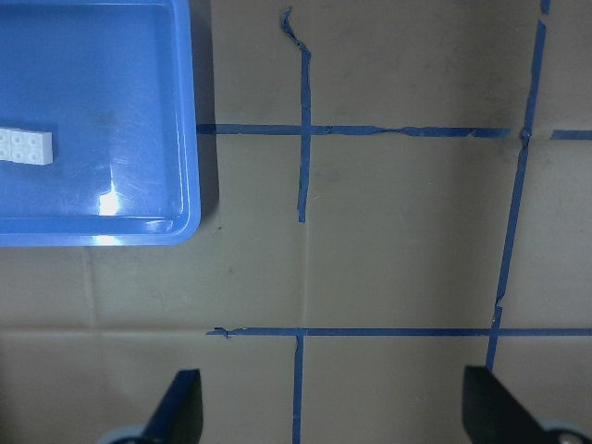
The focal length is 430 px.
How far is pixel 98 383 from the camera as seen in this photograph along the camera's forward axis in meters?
0.537

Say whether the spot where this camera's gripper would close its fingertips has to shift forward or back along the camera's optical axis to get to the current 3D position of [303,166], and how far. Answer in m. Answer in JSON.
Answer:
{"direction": "forward", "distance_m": 0.306}

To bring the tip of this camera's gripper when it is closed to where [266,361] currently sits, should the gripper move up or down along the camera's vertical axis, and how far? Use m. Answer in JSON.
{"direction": "down", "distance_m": 0.114}

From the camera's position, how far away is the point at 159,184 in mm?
470

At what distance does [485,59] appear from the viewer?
0.440 metres

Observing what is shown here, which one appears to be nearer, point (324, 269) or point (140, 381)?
point (324, 269)

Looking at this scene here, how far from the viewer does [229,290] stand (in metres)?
0.504

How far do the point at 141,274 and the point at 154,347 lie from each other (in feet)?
0.316

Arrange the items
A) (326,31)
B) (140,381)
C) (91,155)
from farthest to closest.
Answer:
(140,381)
(91,155)
(326,31)

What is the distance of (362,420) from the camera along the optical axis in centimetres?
55.6

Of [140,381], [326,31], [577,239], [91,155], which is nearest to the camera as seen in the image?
[326,31]

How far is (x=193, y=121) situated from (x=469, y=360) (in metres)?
0.431

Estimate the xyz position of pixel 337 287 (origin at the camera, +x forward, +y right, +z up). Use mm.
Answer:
(505, 46, -77)

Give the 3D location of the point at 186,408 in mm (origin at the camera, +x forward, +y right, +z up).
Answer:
(127, -33, -55)

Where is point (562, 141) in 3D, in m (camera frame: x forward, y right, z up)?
(0.464, 0.286, 0.088)

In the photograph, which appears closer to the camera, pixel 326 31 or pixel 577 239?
pixel 326 31

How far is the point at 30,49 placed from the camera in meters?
0.431

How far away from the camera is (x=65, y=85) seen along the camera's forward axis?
0.441m

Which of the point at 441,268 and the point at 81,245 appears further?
the point at 441,268

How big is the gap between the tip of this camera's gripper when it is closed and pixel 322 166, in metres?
0.328

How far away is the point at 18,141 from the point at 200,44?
0.688 ft

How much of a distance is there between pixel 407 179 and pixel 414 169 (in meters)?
0.013

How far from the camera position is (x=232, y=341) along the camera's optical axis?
0.523 meters

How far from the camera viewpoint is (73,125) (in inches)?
17.79

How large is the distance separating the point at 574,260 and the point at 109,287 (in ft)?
1.787

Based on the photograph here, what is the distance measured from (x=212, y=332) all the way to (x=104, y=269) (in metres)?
0.145

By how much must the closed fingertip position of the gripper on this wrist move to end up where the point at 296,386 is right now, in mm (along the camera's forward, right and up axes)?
(381, -14, -149)
